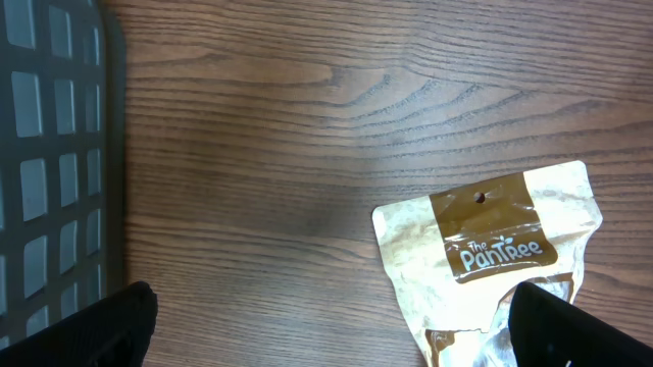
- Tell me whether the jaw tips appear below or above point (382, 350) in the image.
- above
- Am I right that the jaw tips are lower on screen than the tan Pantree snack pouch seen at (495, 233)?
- yes
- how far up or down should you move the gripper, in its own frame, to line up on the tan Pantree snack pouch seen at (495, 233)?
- 2.8 inches down
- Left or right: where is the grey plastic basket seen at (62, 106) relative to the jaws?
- left
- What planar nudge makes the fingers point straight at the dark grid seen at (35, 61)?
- 4.8 inches to the left, then 2.3 inches up
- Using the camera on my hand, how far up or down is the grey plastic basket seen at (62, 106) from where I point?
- 1.4 inches up
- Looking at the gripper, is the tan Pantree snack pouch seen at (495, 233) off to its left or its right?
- right
